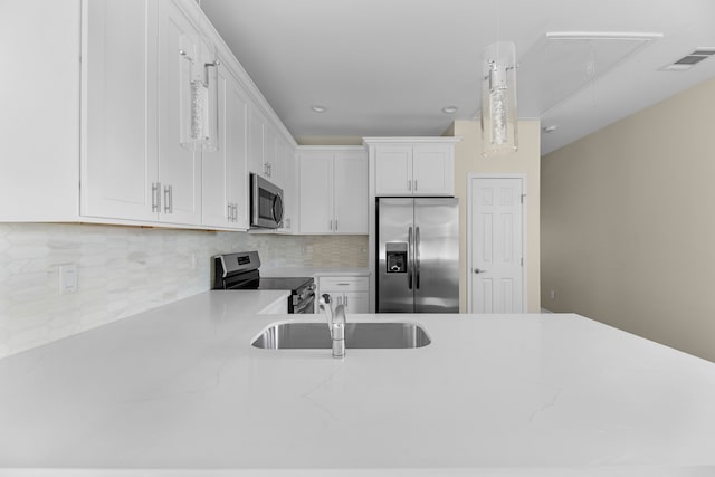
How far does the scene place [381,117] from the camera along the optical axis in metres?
3.87

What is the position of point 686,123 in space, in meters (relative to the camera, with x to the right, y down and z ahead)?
(3.12, -1.09, 3.35)

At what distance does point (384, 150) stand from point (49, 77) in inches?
123

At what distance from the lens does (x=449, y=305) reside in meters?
3.57

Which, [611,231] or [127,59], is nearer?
[127,59]

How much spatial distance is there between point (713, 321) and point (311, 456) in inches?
162

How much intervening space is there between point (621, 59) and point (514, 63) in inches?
86.2

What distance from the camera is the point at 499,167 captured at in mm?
3975

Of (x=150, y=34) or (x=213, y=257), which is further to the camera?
(x=213, y=257)

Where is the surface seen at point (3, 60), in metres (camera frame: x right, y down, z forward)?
(-1.02, -0.51, 1.02)

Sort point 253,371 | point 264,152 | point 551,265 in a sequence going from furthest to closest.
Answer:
point 551,265 > point 264,152 > point 253,371

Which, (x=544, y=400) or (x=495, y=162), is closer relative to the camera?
(x=544, y=400)

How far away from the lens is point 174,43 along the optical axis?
5.01 ft

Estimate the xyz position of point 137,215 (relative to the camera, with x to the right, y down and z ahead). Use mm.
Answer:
(-778, -83, 1253)

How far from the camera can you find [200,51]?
1051mm

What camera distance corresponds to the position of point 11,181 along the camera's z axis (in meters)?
1.02

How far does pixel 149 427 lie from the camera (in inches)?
26.8

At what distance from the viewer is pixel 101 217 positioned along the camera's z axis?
1.09 meters

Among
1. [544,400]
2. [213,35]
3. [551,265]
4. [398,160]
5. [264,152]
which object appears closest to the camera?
[544,400]

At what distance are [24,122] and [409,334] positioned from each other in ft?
4.98

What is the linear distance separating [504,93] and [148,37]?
1.34 m

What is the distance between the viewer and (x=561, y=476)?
0.57 m

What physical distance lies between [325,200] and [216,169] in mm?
2309
